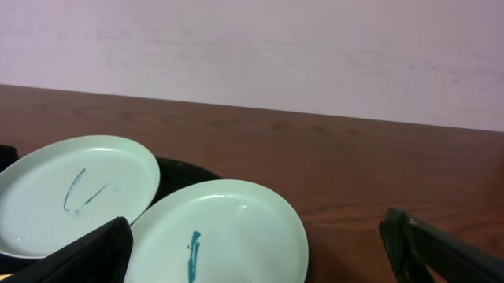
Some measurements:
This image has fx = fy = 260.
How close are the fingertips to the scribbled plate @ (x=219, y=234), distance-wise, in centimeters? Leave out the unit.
19.9
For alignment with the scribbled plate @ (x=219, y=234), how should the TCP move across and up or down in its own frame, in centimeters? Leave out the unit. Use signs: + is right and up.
[-3.4, -13.8]
